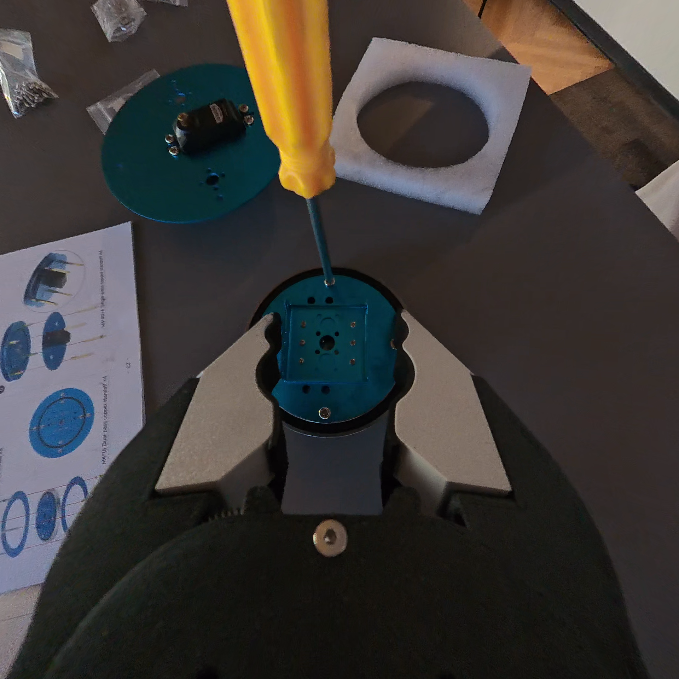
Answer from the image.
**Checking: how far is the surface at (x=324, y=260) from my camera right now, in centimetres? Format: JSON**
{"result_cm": 13.7}

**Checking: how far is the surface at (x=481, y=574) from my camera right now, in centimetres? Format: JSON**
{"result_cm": 4.6}

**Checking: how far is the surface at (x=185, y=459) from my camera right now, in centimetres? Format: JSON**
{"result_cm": 6.8}

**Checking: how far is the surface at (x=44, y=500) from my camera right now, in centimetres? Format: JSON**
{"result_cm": 15.8}

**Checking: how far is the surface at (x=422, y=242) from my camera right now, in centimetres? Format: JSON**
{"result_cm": 18.4}

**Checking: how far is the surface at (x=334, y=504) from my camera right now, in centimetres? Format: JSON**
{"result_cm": 15.0}

